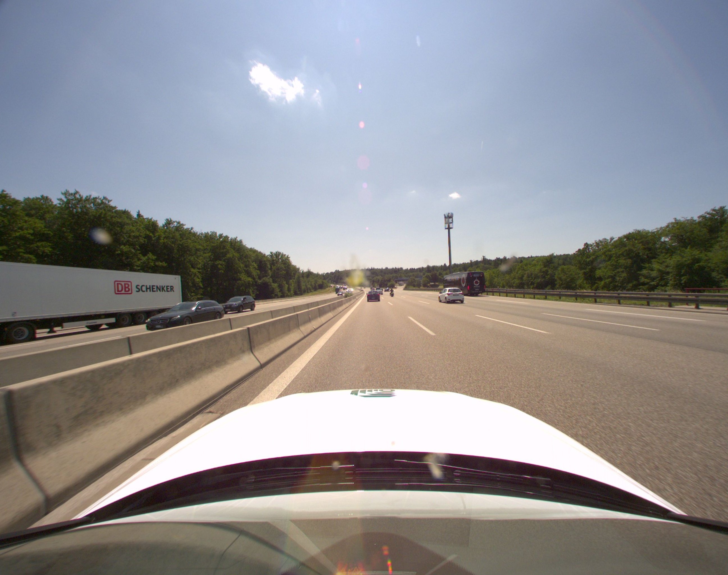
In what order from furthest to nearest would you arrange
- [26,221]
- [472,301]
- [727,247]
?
[727,247] → [26,221] → [472,301]

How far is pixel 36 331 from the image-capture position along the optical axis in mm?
14159

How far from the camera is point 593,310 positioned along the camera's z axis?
16.4m

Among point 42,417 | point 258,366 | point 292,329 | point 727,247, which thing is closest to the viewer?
point 42,417

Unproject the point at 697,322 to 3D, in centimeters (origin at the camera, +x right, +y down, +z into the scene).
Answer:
(1322, 144, 1097)

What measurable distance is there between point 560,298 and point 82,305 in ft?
133

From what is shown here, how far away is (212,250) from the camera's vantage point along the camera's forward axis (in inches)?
3104

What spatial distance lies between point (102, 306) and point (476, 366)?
2303 cm

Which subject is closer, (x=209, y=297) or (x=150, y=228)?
(x=150, y=228)

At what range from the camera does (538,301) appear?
26052 mm

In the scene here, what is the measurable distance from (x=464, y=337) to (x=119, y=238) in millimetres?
67619

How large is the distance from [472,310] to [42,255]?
2532 inches

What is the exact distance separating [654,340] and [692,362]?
267 centimetres

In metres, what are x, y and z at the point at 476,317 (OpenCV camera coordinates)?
(5.88, 1.69, 14.92)

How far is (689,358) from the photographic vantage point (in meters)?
5.76

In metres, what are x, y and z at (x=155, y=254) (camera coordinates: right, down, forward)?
(-46.30, -6.66, 59.00)

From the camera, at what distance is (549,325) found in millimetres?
11125

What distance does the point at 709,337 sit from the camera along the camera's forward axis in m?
7.96

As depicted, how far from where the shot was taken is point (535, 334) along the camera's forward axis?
9079mm

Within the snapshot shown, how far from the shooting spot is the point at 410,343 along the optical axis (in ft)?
26.6

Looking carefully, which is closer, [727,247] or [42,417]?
[42,417]

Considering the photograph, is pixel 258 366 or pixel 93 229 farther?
pixel 93 229

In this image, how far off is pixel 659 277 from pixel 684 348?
345 feet
